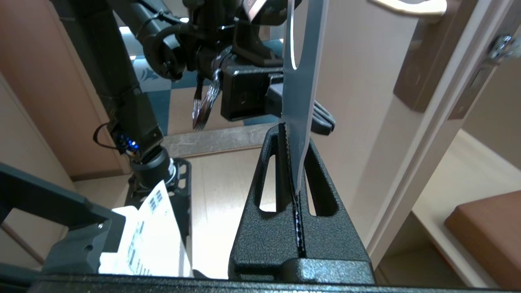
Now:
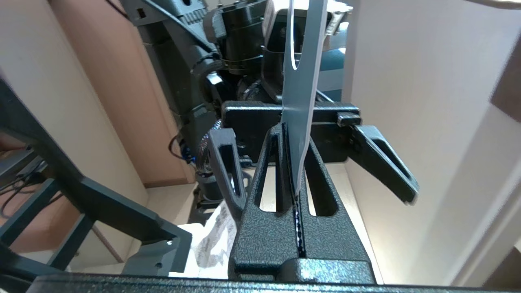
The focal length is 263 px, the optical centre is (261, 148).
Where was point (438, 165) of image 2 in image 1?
[358, 148]
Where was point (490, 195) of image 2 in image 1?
[393, 170]
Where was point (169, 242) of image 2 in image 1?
[100, 225]
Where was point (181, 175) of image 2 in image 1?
[115, 165]
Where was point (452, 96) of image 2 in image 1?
[367, 88]
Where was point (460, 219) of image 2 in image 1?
[373, 192]
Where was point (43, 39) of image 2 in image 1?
out of view
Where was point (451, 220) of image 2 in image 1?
[367, 195]
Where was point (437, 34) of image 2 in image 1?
[357, 32]
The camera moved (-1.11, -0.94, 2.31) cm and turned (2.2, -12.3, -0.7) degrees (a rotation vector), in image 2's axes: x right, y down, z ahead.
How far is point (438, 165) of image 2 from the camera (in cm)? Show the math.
Same point in image 1: (358, 148)
Lens distortion: small
With the camera's turn undone = (358, 148) rotated by (-2.2, 12.3, 0.7) degrees = (429, 160)
Disparity in x = 429 − 438 = -9 px, too small to triangulate
Estimated depth ≈ 57.0 cm
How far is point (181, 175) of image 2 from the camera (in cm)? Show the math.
Same point in image 1: (115, 165)
Lens distortion: small
With the camera's turn undone = (115, 165) rotated by (-2.2, 12.3, 0.7) degrees = (181, 172)
Disparity in y = 172 − 175 = -3 px, too small to triangulate
Estimated depth ≈ 170.7 cm
